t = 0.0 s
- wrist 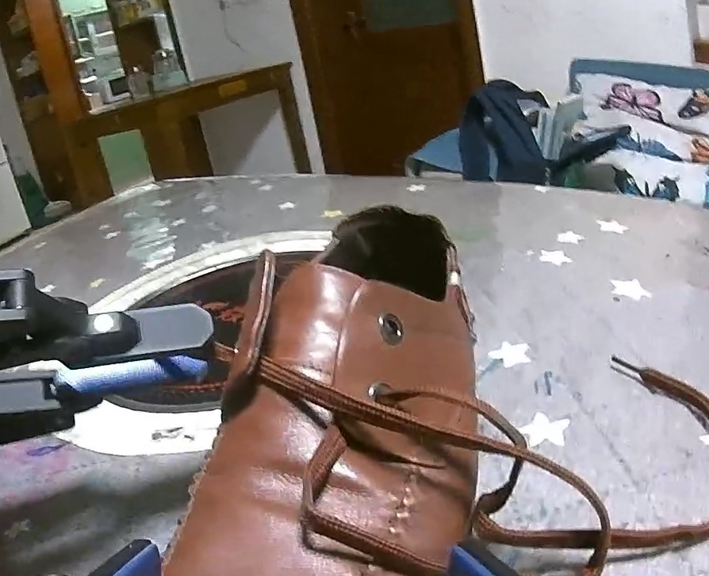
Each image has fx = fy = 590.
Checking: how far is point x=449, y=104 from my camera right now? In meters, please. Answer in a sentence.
The distance from the camera to point x=449, y=104 is 2.53 m.
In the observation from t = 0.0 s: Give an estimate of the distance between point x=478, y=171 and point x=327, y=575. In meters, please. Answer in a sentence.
distance from point x=478, y=171 to point x=327, y=575 is roughly 1.33 m
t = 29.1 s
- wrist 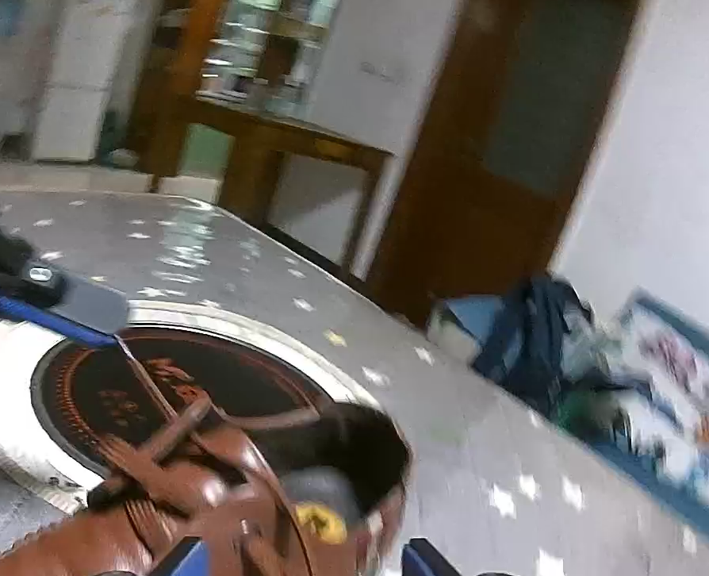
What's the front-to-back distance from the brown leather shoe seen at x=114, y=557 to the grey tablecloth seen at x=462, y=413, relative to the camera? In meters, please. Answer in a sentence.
The camera's distance to the grey tablecloth seen at x=462, y=413 is greater than its distance to the brown leather shoe seen at x=114, y=557 by 0.36 m.
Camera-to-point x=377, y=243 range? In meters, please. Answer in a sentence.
Measured from the camera, point x=377, y=243 is 2.69 m away.
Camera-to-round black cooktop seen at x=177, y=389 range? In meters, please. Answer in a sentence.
The picture puts the round black cooktop seen at x=177, y=389 at a depth of 0.41 m.
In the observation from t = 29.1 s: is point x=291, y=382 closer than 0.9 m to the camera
yes
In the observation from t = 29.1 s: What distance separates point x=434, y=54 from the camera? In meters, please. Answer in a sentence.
The distance from the camera to point x=434, y=54 is 2.51 m.
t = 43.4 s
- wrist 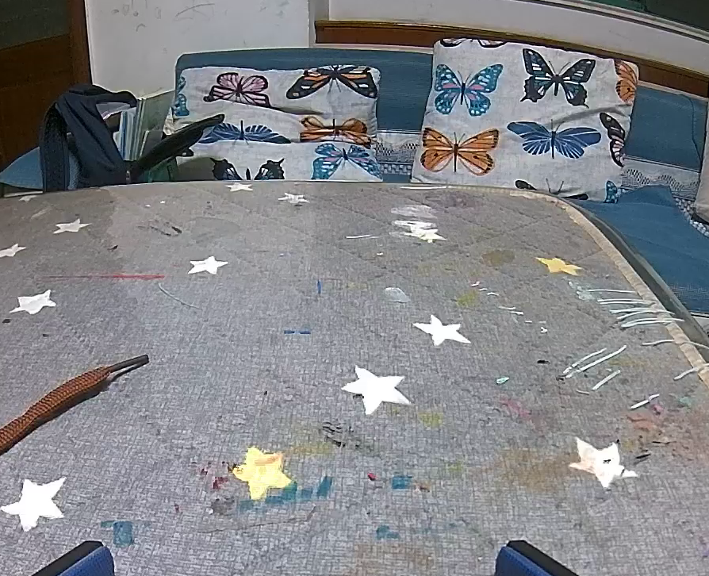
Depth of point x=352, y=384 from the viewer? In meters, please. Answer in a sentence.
Point x=352, y=384 sits 0.22 m from the camera.
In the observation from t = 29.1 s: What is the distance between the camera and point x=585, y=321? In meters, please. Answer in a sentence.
Relative to the camera, point x=585, y=321 sits at a depth of 1.33 m.
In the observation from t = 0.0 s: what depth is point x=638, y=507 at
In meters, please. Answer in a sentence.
In camera coordinates, point x=638, y=507 has a depth of 0.21 m.
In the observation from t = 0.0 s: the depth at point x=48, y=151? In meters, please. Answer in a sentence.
Along the camera's viewing axis, point x=48, y=151 is 4.43 m out.
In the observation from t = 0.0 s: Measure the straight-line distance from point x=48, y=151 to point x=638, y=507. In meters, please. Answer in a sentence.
The segment joining point x=48, y=151 and point x=638, y=507 has a length of 5.16 m.
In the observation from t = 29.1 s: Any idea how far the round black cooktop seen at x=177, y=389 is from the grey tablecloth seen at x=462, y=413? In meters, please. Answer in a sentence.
As the crow flies, the round black cooktop seen at x=177, y=389 to the grey tablecloth seen at x=462, y=413 is 0.26 m.
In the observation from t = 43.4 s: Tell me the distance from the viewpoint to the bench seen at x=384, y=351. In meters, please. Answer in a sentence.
The camera sees the bench seen at x=384, y=351 at a depth of 0.24 m.
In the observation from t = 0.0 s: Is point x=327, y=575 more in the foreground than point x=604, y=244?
yes
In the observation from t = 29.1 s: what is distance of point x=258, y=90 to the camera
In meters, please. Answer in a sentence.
Point x=258, y=90 appears at a camera distance of 2.76 m.
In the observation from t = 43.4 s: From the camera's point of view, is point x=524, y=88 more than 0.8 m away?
yes
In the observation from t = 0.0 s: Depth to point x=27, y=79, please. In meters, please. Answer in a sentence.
Along the camera's viewing axis, point x=27, y=79 is 4.18 m out.
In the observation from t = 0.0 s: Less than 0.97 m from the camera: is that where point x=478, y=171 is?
no
